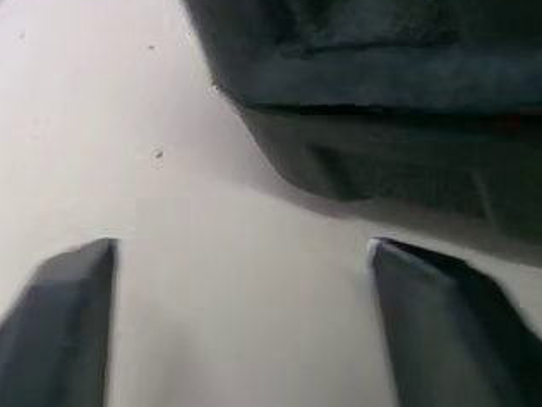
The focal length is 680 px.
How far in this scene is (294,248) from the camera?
0.401ft

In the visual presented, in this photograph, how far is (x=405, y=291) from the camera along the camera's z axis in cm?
9.6

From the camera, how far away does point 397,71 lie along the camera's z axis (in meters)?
0.099

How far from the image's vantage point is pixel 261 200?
5.31 inches

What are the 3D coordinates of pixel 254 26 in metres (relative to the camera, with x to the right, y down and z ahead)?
(-0.003, -0.029, 0.112)

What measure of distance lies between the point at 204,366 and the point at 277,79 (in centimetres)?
4.9

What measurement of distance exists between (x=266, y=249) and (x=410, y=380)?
0.042 meters

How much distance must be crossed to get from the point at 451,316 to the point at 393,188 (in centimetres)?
3.6

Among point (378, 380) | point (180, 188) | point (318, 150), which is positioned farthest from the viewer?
point (180, 188)

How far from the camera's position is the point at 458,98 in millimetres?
94

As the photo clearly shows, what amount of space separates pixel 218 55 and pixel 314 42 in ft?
0.068

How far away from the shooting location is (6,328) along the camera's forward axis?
0.071 m

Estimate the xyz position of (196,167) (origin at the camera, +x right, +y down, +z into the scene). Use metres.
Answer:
(-0.017, -0.008, 0.148)

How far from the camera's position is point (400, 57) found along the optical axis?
0.325 feet

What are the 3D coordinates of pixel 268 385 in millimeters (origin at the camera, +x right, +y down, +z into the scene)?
(-1, 28, 102)

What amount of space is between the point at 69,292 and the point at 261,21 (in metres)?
0.056

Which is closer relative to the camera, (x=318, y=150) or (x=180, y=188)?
(x=318, y=150)

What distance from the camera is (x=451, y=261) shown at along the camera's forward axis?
9.6cm

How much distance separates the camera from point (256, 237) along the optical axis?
12.7 centimetres

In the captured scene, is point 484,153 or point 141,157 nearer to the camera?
point 484,153

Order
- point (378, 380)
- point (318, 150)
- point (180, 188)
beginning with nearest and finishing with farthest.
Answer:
1. point (378, 380)
2. point (318, 150)
3. point (180, 188)

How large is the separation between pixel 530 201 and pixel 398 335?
0.089 ft
